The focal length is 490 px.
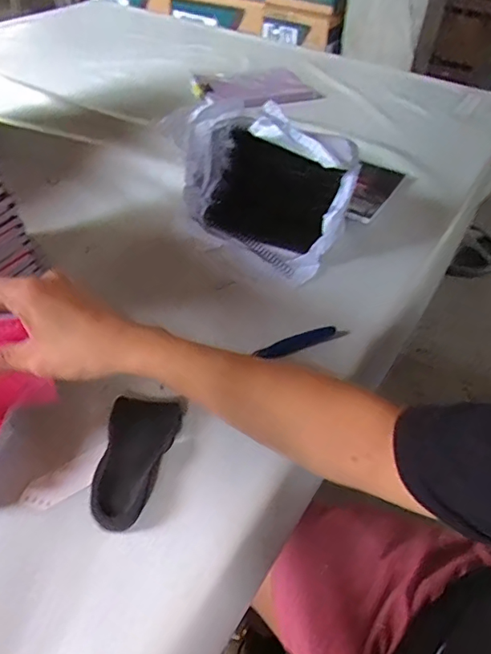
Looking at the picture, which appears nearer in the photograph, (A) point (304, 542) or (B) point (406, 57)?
(A) point (304, 542)

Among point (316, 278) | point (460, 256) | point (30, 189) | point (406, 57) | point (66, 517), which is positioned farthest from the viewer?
point (460, 256)

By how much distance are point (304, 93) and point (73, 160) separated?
1.621ft

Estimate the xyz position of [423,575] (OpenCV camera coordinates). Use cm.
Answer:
(16.3, 22.8, 44.7)

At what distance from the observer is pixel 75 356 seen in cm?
32.3

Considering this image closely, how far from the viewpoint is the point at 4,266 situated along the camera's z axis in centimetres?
50.2

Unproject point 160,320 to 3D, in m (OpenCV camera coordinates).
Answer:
(-0.099, -0.008, 0.567)

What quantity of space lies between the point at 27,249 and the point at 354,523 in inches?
17.34

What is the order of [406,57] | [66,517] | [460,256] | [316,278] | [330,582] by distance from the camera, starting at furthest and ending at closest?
[460,256]
[406,57]
[316,278]
[330,582]
[66,517]

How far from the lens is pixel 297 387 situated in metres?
0.342

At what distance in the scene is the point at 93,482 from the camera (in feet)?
1.271

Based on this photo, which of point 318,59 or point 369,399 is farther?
point 318,59

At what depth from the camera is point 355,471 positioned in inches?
13.64

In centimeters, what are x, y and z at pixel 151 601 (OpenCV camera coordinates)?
(-6.8, 19.7, 35.0)

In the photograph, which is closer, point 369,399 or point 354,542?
point 369,399

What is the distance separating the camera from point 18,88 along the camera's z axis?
3.054 ft

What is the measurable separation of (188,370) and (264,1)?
1735mm

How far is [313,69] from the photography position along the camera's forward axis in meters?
1.047

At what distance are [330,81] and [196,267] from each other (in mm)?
616

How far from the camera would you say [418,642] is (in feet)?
1.379

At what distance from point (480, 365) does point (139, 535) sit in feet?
4.665

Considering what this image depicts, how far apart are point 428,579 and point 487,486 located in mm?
228

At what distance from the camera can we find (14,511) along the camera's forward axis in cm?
38.2
